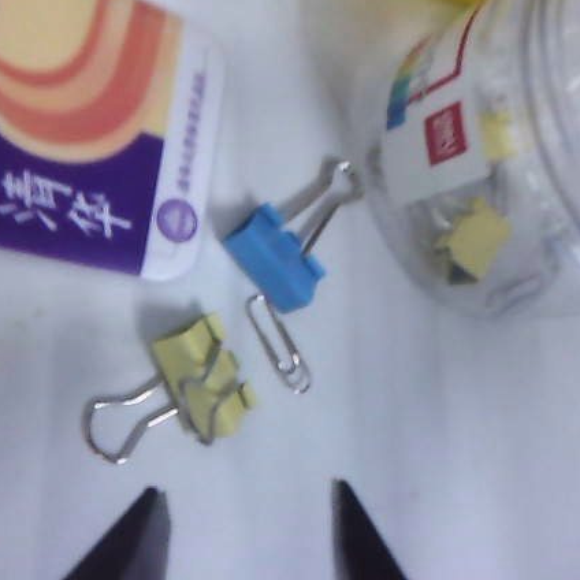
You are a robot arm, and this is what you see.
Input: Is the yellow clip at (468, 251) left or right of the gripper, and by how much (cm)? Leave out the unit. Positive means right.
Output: +5.2
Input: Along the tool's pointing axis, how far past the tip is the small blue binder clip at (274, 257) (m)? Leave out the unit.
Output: 0.070
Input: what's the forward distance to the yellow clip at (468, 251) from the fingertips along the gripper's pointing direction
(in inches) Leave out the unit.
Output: 3.4
